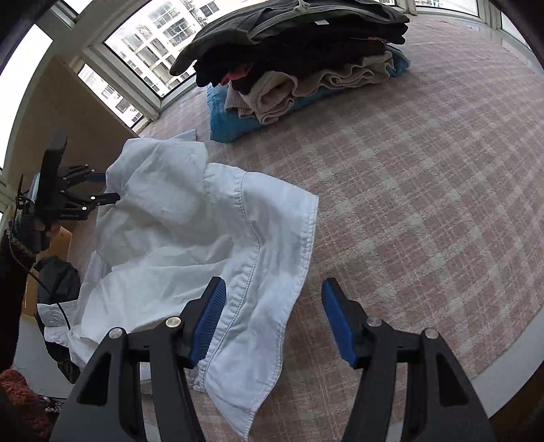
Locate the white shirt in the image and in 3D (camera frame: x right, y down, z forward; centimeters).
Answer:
(190, 238), at (-8.5, 1.2, 20.4)

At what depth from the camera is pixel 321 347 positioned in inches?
5.19

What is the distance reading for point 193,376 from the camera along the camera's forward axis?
0.150 metres

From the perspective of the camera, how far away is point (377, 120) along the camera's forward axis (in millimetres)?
180

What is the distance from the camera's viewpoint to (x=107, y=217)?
26.0 cm

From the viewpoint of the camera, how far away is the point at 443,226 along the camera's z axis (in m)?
0.123

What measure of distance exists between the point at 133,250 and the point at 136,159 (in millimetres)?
123

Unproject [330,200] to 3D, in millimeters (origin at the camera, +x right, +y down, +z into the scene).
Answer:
(49, -22, 172)

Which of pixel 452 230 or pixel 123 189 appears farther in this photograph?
pixel 123 189

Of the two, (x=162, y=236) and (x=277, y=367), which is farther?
(x=162, y=236)

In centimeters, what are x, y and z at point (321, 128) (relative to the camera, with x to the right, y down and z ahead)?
(5.2, -10.7, 20.5)

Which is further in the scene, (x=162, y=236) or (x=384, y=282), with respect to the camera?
(x=162, y=236)

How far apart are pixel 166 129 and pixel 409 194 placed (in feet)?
1.512

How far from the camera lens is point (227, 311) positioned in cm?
15.8

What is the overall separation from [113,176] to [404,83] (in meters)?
0.430

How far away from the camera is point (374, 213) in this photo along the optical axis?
15.2cm

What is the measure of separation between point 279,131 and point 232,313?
199 millimetres

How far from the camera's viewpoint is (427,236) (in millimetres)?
127
